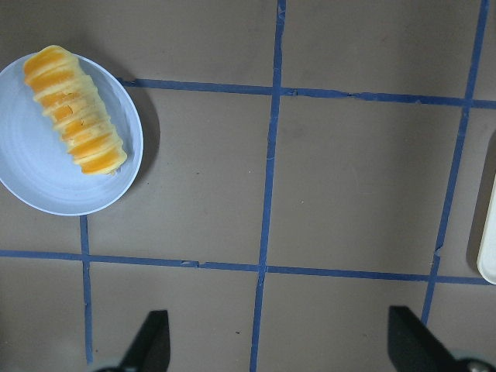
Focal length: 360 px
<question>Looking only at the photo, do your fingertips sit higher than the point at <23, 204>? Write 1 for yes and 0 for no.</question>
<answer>0</answer>
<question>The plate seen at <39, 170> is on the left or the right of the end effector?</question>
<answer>left</answer>
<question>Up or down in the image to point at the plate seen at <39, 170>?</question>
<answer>up</answer>
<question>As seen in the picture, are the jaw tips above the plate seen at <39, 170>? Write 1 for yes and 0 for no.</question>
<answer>0</answer>
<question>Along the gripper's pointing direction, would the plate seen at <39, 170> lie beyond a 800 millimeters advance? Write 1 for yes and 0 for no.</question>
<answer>0</answer>
